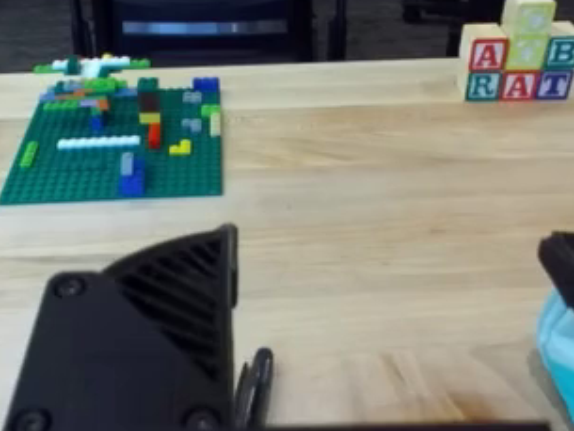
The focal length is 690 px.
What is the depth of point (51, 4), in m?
3.018
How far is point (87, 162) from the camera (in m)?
0.513
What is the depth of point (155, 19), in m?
1.447
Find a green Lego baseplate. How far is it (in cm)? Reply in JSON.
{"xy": [59, 175], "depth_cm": 50.0}
